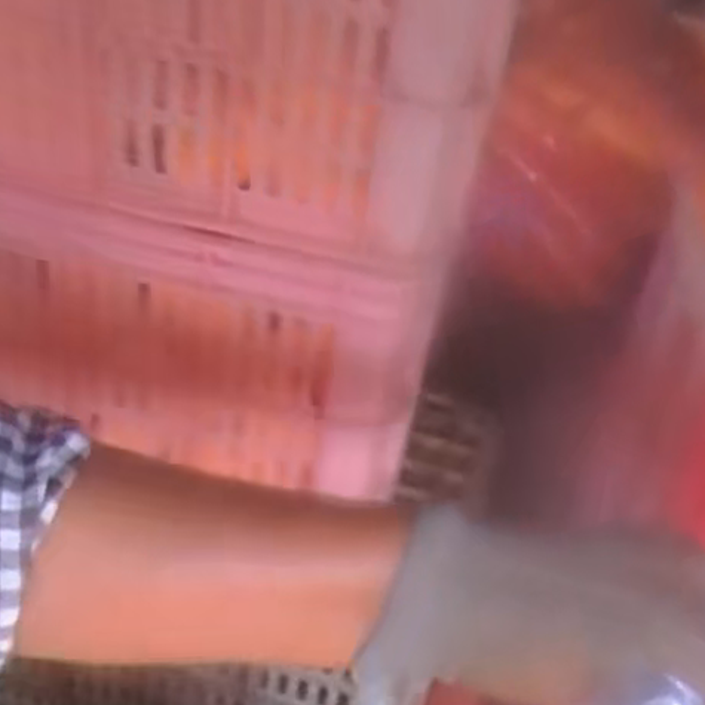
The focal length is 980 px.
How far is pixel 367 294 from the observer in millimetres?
565

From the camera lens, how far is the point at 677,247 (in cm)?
69.1

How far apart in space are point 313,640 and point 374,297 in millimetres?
270

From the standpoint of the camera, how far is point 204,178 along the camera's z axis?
54.7 centimetres

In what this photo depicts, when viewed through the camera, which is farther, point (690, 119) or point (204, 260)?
point (690, 119)

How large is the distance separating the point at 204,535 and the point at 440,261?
0.277 meters

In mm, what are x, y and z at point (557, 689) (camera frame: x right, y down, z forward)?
(69, 113, 319)

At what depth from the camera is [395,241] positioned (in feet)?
1.793

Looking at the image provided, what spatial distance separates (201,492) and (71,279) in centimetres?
30.2

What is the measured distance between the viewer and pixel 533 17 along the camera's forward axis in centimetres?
126.7

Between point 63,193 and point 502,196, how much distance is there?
544 mm

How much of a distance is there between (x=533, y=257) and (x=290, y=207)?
506 millimetres

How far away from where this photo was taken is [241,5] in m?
0.517

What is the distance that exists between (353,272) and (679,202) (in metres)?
0.307

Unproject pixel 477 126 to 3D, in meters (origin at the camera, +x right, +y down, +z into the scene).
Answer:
(0.067, -0.119, 0.525)

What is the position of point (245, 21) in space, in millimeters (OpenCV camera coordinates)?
(-54, -169, 519)

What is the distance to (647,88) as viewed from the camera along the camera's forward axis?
3.344 feet

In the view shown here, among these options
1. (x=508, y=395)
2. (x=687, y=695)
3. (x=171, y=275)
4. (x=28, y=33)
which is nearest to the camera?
(x=687, y=695)

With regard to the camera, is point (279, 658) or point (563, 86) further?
point (563, 86)

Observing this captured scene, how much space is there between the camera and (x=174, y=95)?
0.525 metres

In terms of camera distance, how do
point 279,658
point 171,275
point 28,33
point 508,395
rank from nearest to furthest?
point 279,658
point 28,33
point 171,275
point 508,395

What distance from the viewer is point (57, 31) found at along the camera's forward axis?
520 mm

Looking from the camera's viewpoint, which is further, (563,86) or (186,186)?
(563,86)
